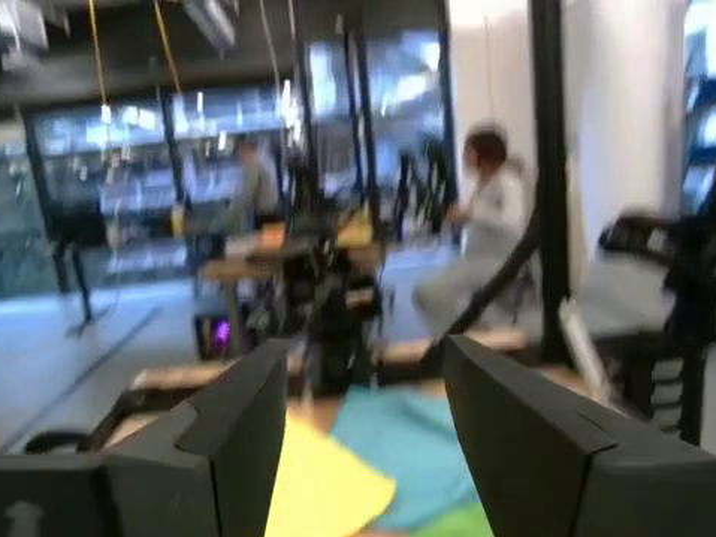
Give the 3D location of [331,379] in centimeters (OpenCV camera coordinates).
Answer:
(-4.7, 18.6, 81.0)

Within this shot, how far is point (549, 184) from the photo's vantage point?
79.3 centimetres

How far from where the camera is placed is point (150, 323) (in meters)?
3.870

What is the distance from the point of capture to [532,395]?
0.076 metres

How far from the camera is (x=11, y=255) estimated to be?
4.064 meters

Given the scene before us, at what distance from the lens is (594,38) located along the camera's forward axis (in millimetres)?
3314

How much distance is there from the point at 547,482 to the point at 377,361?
82.8cm

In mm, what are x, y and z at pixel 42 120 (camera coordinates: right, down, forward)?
(-2676, -1257, 3882)

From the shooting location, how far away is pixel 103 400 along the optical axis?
8.827 ft

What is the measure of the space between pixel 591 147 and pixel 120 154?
3.651 m

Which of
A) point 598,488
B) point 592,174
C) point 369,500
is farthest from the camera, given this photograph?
point 592,174

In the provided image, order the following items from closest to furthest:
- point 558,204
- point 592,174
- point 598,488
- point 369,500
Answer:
point 598,488
point 369,500
point 558,204
point 592,174

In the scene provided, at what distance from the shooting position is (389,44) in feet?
11.780

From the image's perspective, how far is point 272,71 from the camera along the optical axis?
389.6 centimetres

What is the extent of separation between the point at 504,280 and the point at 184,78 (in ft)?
12.573

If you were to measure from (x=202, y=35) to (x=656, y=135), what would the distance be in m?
3.455

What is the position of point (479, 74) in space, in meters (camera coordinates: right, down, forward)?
(0.862, -1.398, 3.570)

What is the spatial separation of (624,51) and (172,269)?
3767mm

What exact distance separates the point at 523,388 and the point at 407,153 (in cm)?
364.7

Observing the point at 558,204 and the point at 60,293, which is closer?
the point at 558,204

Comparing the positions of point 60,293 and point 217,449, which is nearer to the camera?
point 217,449

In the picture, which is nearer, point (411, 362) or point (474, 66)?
point (411, 362)

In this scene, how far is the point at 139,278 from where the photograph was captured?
413.3 cm
